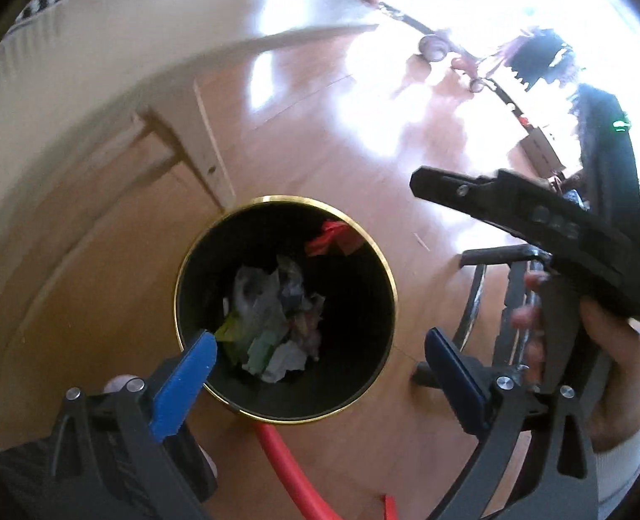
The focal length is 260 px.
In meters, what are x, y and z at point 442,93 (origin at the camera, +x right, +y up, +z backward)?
(0.789, 1.064, -1.265)

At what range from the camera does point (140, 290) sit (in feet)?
1.48

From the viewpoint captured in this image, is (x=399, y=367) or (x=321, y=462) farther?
(x=399, y=367)

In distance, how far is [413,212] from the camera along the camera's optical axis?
0.78 m

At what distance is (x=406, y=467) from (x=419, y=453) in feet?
0.19

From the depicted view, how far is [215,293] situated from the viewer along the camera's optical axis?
0.37 meters

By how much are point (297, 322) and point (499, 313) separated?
80.9cm

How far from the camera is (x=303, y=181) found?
66.7 centimetres

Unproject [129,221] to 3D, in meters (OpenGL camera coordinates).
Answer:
(-0.439, 0.087, -0.471)

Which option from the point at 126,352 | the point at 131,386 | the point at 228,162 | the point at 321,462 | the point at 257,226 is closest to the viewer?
the point at 131,386

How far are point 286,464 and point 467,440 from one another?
0.69 meters

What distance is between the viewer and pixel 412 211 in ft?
2.57

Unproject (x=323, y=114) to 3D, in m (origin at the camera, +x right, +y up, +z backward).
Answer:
(0.013, 0.496, -0.780)

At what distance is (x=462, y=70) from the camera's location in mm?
1538

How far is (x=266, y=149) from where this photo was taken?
65.7 centimetres

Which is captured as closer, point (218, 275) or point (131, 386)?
point (131, 386)

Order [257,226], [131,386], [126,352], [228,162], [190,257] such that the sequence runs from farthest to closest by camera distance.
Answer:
[228,162]
[126,352]
[257,226]
[190,257]
[131,386]

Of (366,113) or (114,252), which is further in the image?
(366,113)

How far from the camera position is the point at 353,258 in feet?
1.17

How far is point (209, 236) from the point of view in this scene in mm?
265

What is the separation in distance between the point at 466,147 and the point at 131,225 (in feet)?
4.79

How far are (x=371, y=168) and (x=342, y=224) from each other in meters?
0.54

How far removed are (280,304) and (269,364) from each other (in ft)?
0.34
